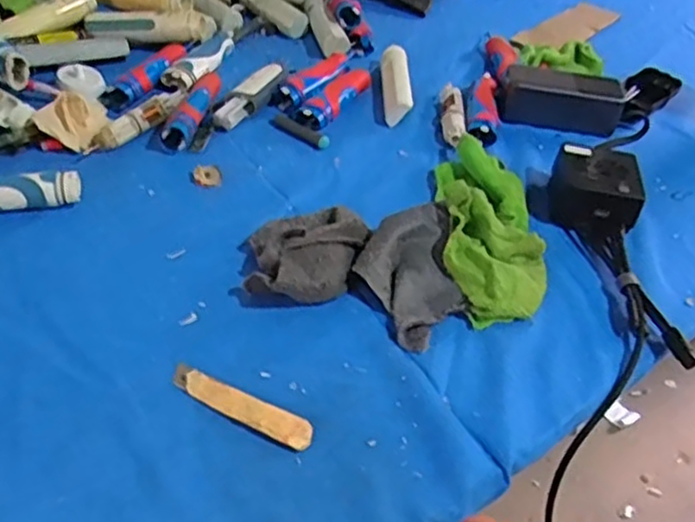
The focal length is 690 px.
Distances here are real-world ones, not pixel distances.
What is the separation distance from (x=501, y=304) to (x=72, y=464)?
326mm

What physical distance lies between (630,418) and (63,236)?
3.457ft

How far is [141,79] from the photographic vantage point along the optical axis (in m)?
0.727

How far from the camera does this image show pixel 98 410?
461 mm

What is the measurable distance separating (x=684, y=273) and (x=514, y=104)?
273mm

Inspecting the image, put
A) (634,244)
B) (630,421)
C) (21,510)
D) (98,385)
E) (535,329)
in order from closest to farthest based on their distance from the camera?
(21,510)
(98,385)
(535,329)
(634,244)
(630,421)

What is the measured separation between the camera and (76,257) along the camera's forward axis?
563mm

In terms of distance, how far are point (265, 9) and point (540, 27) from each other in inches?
15.04

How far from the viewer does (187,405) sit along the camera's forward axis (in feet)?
1.547

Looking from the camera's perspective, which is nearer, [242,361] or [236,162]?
[242,361]

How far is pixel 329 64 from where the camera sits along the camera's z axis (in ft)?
2.662

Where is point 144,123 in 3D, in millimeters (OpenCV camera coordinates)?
(-203, -137, 690)

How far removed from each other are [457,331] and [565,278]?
12.6 cm

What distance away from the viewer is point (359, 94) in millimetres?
781

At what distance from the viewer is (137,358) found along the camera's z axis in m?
0.495

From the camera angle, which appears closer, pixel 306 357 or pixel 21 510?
pixel 21 510

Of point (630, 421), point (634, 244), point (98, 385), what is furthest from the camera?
point (630, 421)

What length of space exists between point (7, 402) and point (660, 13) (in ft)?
3.413

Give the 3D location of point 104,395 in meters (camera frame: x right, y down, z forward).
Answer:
(-0.166, 0.091, 0.470)

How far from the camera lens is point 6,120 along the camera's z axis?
665mm

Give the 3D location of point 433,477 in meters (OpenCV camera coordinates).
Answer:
(0.056, 0.141, 0.450)

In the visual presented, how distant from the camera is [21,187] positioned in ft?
1.913

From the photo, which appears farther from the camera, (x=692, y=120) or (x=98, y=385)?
(x=692, y=120)
